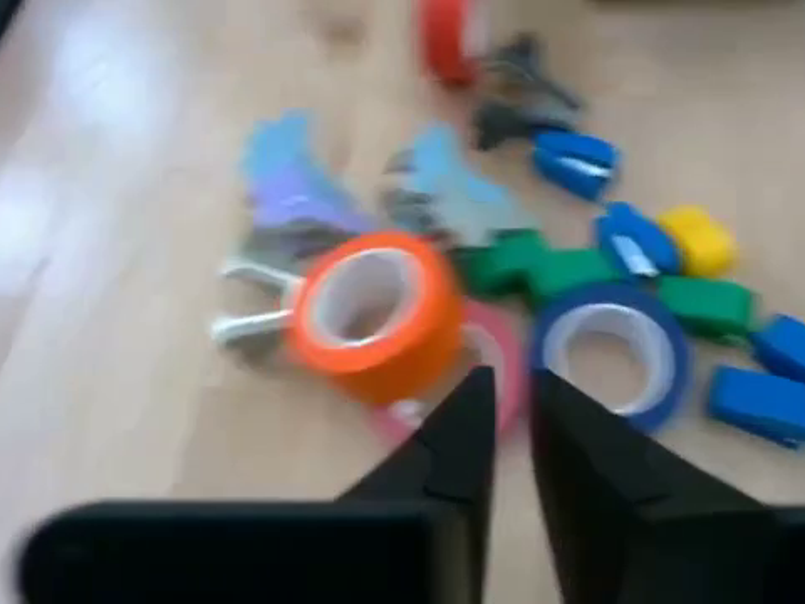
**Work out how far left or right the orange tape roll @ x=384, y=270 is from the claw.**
41 millimeters to the left

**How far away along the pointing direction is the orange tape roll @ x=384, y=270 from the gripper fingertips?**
99 millimeters

